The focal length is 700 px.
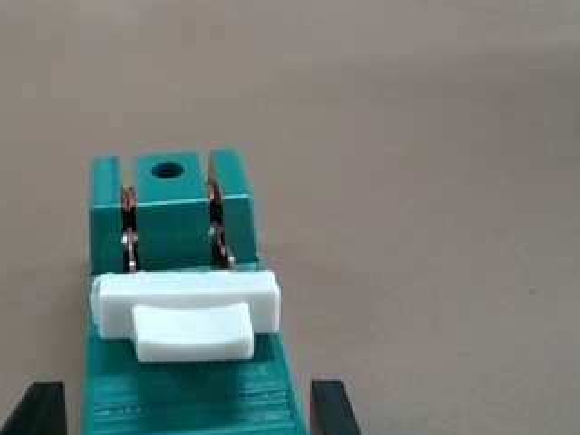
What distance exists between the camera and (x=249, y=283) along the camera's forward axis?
14.4 centimetres

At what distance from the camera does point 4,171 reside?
0.265m

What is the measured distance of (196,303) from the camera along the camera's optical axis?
139 mm

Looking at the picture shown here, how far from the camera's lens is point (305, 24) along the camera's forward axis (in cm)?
43.1

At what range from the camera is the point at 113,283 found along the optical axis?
0.139 metres

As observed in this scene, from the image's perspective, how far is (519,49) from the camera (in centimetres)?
40.9

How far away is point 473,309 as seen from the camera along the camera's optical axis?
213 mm

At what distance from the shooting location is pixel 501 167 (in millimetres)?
288

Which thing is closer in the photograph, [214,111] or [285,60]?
[214,111]

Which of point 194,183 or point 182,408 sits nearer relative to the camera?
point 182,408

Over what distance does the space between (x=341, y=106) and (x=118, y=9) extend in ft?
0.625

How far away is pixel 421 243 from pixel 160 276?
119 millimetres

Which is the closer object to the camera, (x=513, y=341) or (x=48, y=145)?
(x=513, y=341)

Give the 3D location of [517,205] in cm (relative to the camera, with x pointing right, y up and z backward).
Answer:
(8.2, 0.5, -26.3)

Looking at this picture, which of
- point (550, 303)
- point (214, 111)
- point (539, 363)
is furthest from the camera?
point (214, 111)

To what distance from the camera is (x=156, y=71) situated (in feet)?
1.169

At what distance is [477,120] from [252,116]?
0.335ft

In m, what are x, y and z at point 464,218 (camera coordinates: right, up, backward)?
(0.061, 0.000, -0.254)

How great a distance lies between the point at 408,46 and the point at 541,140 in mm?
123

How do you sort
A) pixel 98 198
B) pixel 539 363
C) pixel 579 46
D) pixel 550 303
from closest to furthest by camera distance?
pixel 98 198
pixel 539 363
pixel 550 303
pixel 579 46

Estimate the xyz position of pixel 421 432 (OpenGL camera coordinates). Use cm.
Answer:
(3.1, -5.0, -17.4)

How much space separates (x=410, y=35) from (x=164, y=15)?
155 millimetres

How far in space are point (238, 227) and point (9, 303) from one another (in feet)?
0.258
